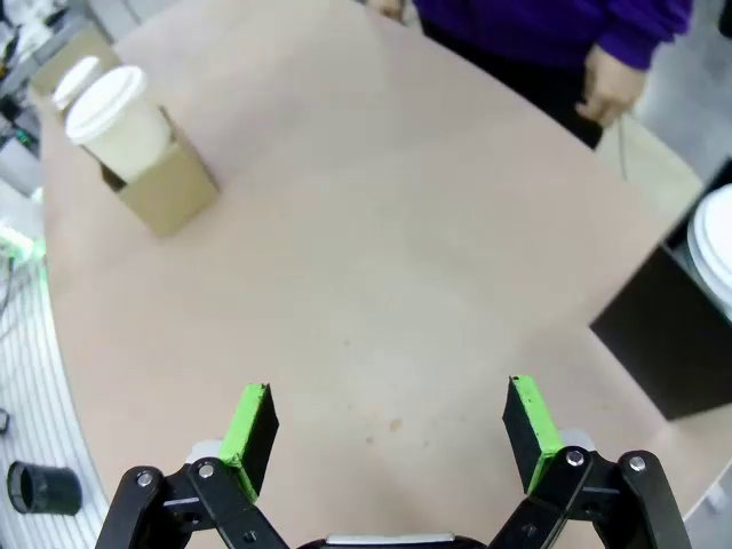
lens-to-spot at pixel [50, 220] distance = 50.4 cm
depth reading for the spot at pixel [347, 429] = 31.1 cm
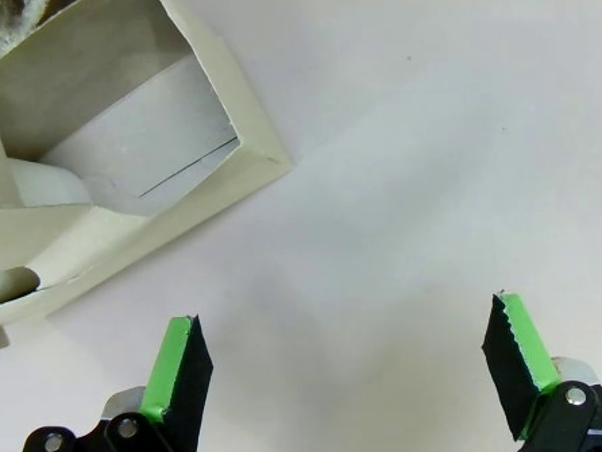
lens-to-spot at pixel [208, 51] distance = 18.9 cm
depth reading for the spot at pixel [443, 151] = 23.2 cm
